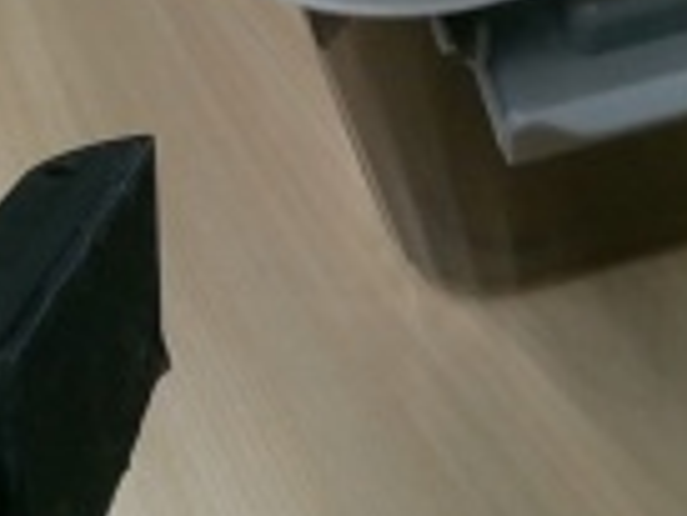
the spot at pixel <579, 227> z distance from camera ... 0.243 m
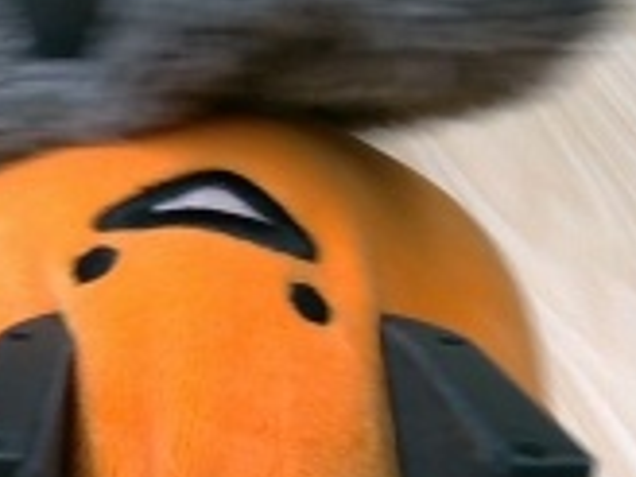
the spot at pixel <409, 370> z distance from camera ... 0.090 m
